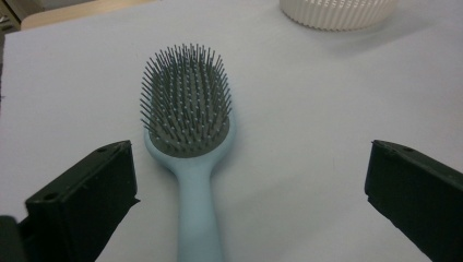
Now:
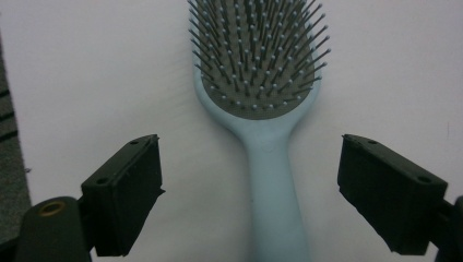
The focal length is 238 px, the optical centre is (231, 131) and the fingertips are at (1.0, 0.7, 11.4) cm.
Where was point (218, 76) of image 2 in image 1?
[160, 130]
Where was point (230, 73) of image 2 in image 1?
[168, 126]
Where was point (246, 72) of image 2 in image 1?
[178, 124]
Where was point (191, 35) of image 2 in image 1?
[141, 107]
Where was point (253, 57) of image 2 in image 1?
[180, 113]
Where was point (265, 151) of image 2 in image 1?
[191, 181]
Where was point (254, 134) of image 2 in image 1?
[184, 168]
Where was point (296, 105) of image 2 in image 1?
[216, 146]
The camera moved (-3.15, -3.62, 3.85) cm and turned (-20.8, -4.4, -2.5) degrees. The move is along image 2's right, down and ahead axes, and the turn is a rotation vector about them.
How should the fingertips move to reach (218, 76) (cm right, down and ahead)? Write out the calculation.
Same point in image 1: (160, 130)
Lens distortion: small
Corrected for the turn = (160, 130) rotated by (20.8, 4.4, 2.5) degrees = (177, 37)
Shift in x = 177 - 218 = -41 px
Pixels from centre = 177 - 231 = -54 px
Depth = (focal length × move right - pixels from centre × move ahead) / shift = (238 × (-3.15) - (-54) × 3.85) / (-41) = (-749.7 - (-207.9)) / (-41) = -541.8 / (-41) = 13.2 cm
Right of the camera = (x - centre x) × depth / focal length = (218 - 231) × 13.2 / 238 = -0.7 cm
Down from the camera = (y - centre y) × depth / focal length = (76 - 131) × 13.2 / 238 = -3.1 cm
From the fingertips = (right, down, depth) - fingertips = (-0.7, -3.1, 13.2) - (1.0, 0.7, 11.4) = (-1.7, -3.8, 1.8) cm
Would closing now pinch that exact spot? no
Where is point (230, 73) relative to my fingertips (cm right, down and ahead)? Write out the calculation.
Same point in image 1: (168, 126)
Lens distortion: small
Corrected for the turn = (168, 126) rotated by (20.8, 4.4, 2.5) degrees = (185, 33)
Shift in x = 185 - 230 = -45 px
Pixels from centre = 185 - 231 = -46 px
Depth = (focal length × move right - pixels from centre × move ahead) / shift = (238 × (-3.15) - (-46) × 3.85) / (-45) = (-749.7 - (-177.1)) / (-45) = -572.6 / (-45) = 12.7 cm
Right of the camera = (x - centre x) × depth / focal length = (230 - 231) × 12.7 / 238 = -0.1 cm
Down from the camera = (y - centre y) × depth / focal length = (73 - 131) × 12.7 / 238 = -3.1 cm
From the fingertips = (right, down, depth) - fingertips = (-0.1, -3.1, 12.7) - (1.0, 0.7, 11.4) = (-1.1, -3.8, 1.3) cm
Would closing now pinch that exact spot? no
